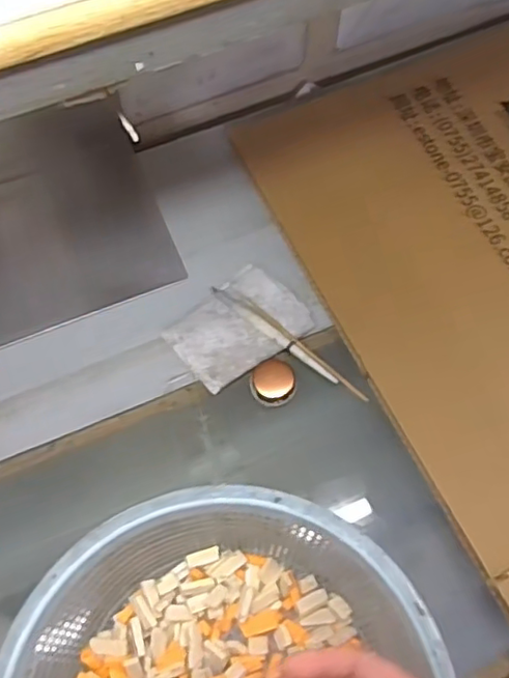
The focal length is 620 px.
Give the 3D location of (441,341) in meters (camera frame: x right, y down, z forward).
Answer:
(0.153, 0.003, 0.506)

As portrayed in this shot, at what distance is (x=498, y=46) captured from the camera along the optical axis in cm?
66.0

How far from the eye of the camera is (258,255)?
0.562 metres

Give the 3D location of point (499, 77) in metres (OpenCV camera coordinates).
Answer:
(0.259, -0.275, 0.664)

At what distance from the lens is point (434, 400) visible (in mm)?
491

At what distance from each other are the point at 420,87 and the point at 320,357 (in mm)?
290

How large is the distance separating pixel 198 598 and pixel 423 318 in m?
0.277

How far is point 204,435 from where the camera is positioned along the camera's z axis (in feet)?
1.639

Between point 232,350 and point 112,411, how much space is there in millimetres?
110

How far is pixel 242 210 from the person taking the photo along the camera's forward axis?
57.8 cm

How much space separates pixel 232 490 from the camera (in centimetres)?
38.8

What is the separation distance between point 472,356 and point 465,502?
119 millimetres

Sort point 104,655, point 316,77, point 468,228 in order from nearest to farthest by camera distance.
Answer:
point 104,655 < point 468,228 < point 316,77

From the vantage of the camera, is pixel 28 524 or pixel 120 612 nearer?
pixel 120 612

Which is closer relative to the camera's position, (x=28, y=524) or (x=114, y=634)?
(x=114, y=634)

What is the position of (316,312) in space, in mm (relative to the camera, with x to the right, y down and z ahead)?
(54, -22, 532)

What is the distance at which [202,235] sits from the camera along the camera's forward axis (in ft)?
1.876

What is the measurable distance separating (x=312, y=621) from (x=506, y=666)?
0.141 metres

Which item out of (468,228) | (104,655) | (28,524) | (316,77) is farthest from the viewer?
(316,77)

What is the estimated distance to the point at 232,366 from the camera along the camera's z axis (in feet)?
1.676

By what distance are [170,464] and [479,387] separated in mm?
256

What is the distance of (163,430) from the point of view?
0.505 meters
